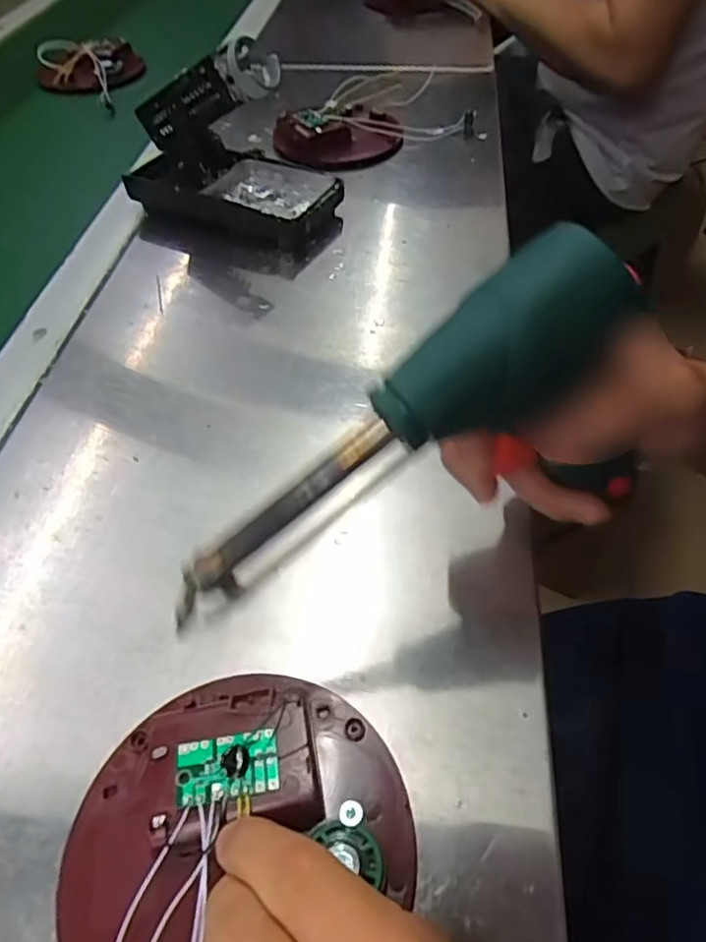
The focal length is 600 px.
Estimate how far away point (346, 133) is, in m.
0.55
